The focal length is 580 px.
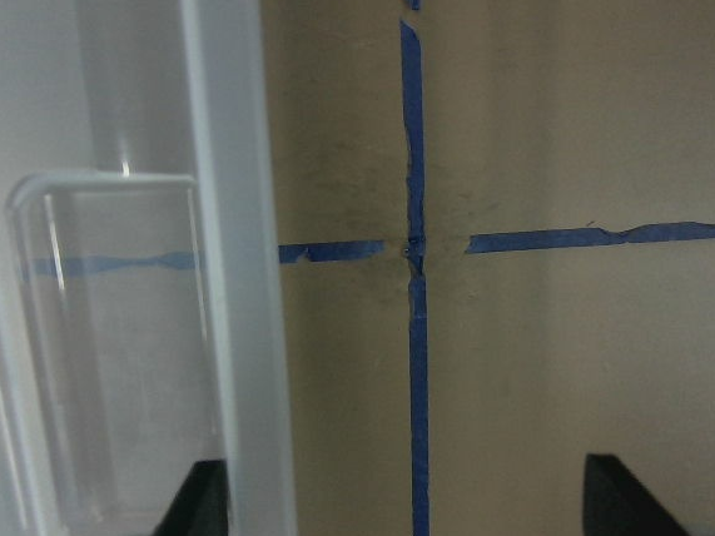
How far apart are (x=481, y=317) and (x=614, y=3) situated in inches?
6.92

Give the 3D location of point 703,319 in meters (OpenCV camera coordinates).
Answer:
(0.199, 0.030, 0.331)

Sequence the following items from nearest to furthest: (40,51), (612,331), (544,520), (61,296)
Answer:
(40,51) < (61,296) < (612,331) < (544,520)

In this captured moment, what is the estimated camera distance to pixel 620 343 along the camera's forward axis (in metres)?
0.331

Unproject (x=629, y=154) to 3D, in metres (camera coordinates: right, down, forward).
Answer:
(0.145, -0.060, 0.305)

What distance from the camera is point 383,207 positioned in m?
0.304

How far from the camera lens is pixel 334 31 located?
28.2 cm

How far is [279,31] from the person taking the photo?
0.281 metres

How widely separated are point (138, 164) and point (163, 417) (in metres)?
0.139

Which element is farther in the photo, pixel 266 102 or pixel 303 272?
pixel 303 272

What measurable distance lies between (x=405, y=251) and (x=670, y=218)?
14.8 cm

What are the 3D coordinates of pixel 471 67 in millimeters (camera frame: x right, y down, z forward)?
(58, -102, 290)

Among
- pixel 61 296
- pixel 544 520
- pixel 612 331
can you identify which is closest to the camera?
pixel 61 296

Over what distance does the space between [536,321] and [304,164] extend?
155 millimetres

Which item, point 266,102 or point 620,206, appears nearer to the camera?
point 266,102

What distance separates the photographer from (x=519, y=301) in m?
0.321

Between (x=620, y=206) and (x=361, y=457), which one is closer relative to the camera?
(x=620, y=206)

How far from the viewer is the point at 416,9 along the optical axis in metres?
0.282

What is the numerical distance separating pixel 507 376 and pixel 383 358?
0.238 ft

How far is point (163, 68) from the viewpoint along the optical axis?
0.282 metres

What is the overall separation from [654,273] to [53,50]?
333 mm

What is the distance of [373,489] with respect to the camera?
34.3 cm

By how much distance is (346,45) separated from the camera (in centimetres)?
28.4
